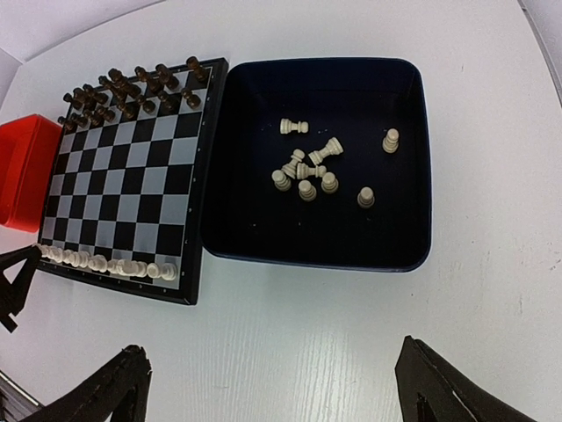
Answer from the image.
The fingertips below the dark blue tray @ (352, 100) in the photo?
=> Yes.
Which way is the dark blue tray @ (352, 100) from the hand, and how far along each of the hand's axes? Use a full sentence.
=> From the current fingertip position, the dark blue tray is reached by moving 0.084 metres to the right, 0.061 metres up and 0.249 metres forward.
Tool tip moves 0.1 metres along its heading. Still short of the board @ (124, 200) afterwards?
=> yes
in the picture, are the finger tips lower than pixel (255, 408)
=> No.
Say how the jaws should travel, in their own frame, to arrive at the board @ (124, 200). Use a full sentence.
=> Using the gripper's own axes, the move from the fingertips to the board @ (124, 200) is 0.170 metres to the left, 0.042 metres down and 0.233 metres forward.
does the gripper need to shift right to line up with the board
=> no
